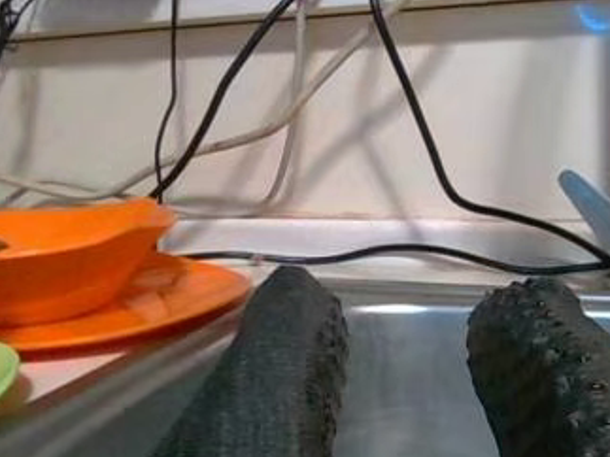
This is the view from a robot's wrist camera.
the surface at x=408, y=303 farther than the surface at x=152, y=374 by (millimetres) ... 98
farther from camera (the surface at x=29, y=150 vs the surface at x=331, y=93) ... surface at x=29, y=150
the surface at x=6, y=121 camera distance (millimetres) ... 738
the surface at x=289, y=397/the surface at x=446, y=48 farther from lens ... surface at x=446, y=48
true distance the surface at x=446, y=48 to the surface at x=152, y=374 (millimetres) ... 329
